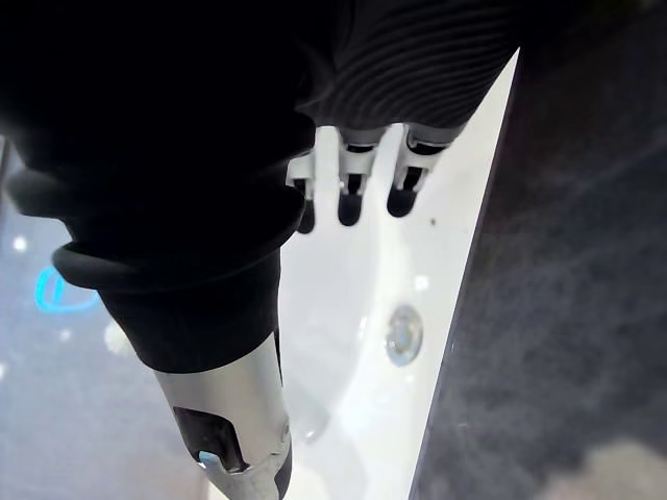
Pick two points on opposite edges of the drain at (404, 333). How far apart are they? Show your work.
Actual size ≈ 5.3 cm
Opposite edges: (398, 364), (411, 307)
Size in the image = √((411 - 398)² + (364 - 307)²) = 58 px
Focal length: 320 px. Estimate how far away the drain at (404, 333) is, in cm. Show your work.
Distance from the camera = focal length · actual size / size in the image = 320 · 5.3 / 58 = 29.2 cm
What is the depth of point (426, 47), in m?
0.07
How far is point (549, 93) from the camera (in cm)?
5.3
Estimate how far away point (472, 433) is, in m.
0.07
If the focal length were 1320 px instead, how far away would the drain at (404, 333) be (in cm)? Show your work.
Distance from the camera = focal length · actual size / size in the image = 1320 · 5.3 / 58 = 120.6 cm
